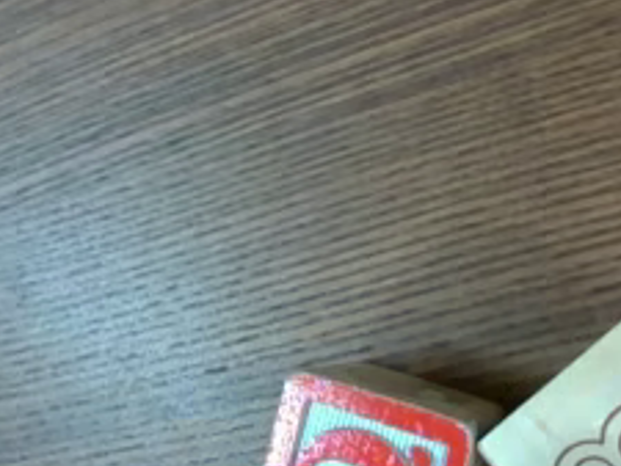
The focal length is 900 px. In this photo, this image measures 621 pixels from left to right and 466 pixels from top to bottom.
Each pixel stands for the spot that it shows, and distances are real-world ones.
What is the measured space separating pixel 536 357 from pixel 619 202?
0.03m

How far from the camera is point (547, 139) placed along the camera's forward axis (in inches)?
6.07

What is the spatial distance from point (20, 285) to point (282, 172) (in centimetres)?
6.3

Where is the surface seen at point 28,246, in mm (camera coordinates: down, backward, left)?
(3, -192, 59)

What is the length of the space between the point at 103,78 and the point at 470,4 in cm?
7.7

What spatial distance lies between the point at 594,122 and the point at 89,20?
0.348 feet

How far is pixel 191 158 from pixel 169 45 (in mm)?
24

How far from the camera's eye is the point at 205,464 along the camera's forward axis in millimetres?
172

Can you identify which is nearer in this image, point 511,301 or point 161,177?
point 511,301

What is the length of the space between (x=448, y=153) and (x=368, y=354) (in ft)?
0.13

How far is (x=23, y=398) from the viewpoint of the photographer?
0.19 meters

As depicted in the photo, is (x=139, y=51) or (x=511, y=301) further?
(x=139, y=51)

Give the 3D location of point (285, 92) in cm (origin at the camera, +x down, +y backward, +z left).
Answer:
(-2.7, -17.3, 0.4)

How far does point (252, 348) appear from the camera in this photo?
17.1cm

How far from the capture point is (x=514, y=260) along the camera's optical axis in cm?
15.4

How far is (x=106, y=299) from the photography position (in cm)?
18.4

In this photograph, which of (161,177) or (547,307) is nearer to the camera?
(547,307)

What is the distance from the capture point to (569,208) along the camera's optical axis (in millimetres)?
152

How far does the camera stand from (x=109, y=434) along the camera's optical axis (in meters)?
0.18

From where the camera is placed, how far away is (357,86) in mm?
168

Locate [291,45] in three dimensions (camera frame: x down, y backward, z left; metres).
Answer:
(-0.036, -0.174, 0.003)
